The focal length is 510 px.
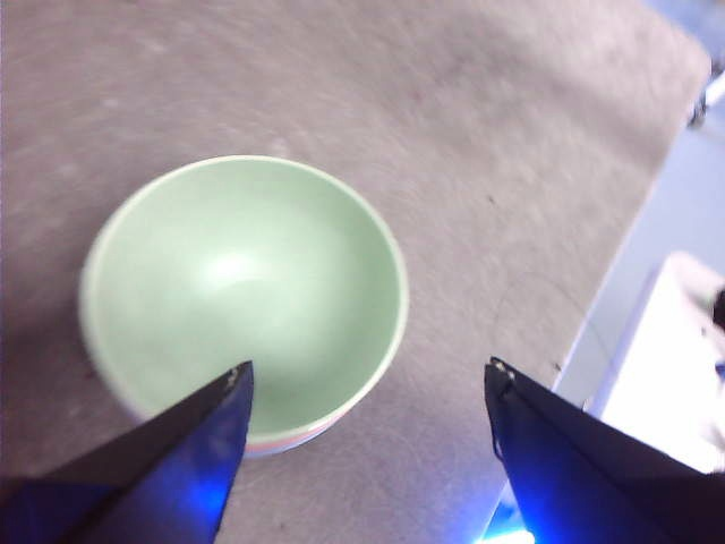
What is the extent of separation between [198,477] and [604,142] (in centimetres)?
58.9

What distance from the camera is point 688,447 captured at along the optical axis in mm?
397

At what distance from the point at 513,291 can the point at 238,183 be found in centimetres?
24.9

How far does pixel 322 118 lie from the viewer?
0.471 m

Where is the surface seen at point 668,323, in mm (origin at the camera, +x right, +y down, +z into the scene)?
(264, 45, 459)

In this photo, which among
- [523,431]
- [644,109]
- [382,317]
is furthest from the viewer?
[644,109]

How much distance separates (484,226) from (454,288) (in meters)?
0.076

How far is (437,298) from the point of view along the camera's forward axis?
411 mm

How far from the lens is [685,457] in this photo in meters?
0.392

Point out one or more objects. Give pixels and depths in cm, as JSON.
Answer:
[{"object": "green bowl", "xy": [244, 299], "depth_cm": 33.9}]

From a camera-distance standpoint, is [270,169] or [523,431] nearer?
[523,431]

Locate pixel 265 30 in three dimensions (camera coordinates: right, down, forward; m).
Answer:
(-0.104, -0.239, 0.509)

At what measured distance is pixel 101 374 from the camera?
1.059 ft

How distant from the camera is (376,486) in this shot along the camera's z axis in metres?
0.330

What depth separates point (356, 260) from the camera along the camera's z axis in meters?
0.304

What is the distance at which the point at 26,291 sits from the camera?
0.334 metres

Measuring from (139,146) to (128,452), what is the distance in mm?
387

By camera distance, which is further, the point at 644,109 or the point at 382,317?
the point at 644,109
